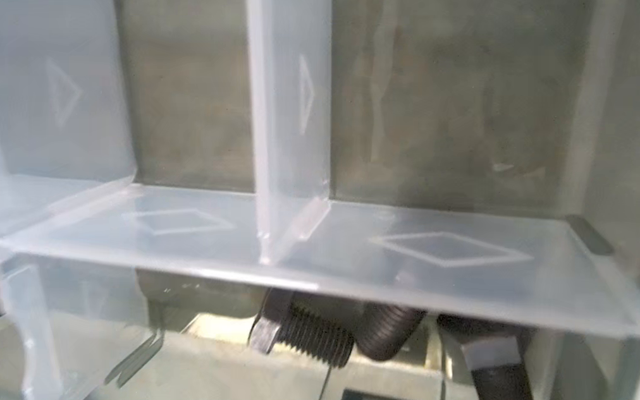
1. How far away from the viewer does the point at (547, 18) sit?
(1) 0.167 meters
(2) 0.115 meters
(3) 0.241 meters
(2) 0.115 meters
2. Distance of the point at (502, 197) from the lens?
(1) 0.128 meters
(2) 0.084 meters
(1) 0.128 meters
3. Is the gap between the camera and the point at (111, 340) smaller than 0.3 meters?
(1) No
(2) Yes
(2) Yes
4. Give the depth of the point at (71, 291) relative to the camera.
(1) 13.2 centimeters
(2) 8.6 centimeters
(1) 13.2 centimeters
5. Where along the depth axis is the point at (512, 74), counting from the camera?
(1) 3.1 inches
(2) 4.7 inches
(2) 4.7 inches
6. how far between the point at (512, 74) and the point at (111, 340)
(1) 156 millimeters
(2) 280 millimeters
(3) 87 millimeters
(1) 156 millimeters
